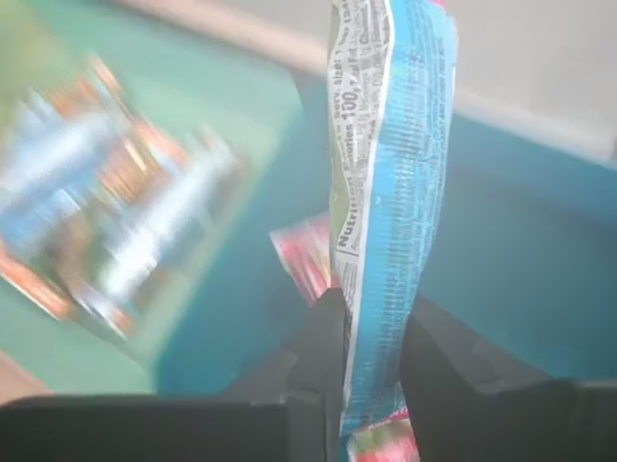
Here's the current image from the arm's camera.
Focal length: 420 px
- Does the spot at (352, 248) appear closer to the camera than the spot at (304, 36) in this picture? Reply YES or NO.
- YES.
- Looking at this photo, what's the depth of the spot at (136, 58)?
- 33.5 cm.
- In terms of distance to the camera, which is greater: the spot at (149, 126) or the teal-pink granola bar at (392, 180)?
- The spot at (149, 126).
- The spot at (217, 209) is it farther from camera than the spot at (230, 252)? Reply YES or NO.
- YES.
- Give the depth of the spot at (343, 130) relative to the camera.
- 8.5 cm.
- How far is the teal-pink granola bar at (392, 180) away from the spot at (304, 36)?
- 26.2 cm.
